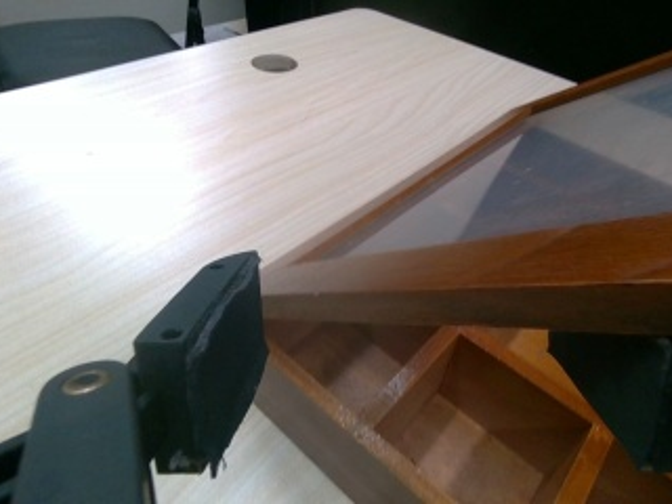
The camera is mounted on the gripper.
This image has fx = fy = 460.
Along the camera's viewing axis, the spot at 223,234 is 0.30 meters out.
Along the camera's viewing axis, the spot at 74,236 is 0.29 meters out.
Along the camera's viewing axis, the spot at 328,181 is 0.34 meters out.
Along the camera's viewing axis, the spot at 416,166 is 0.37 meters out.
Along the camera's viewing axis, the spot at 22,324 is 0.24 meters out.
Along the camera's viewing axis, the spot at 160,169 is 0.34 meters out.
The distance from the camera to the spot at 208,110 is 0.41 meters.
